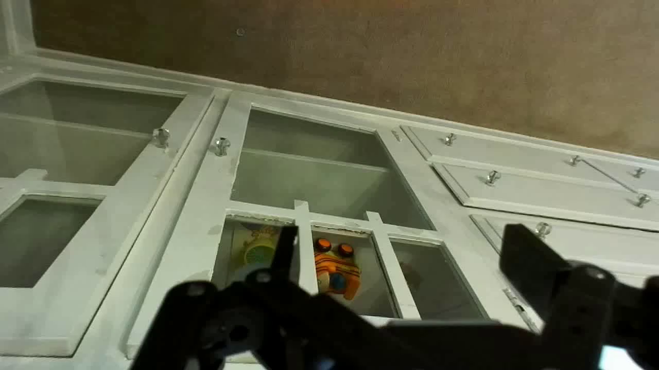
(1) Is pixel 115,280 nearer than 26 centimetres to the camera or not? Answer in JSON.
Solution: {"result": false}
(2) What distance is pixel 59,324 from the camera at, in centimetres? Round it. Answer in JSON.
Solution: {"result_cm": 36}
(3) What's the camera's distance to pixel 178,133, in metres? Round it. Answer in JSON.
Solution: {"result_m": 0.77}
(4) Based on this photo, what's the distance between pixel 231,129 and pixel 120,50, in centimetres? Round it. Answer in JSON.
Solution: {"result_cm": 53}
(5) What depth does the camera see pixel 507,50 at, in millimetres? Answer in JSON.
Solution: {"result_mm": 1217}
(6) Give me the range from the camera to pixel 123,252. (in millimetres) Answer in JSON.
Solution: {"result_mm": 457}
